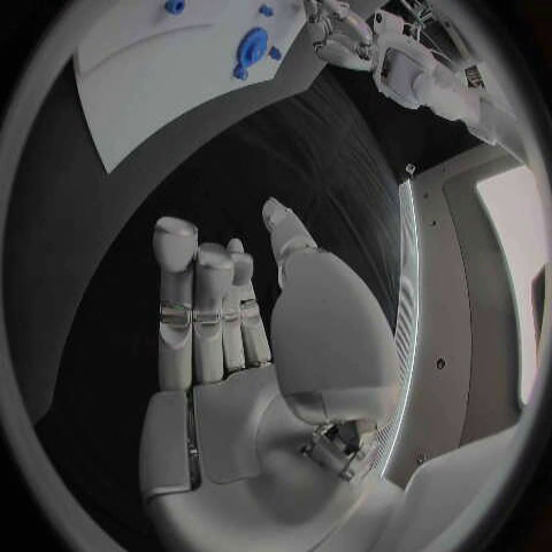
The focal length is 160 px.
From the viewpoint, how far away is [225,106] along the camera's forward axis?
0.241m

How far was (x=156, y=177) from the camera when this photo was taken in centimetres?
22.1

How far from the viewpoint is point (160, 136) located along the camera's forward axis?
161 millimetres

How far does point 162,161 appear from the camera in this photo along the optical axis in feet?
0.680

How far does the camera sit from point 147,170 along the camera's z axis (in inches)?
7.34

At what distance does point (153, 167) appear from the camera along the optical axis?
194 mm

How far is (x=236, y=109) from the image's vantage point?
0.927 feet

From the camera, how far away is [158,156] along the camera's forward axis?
0.189 meters
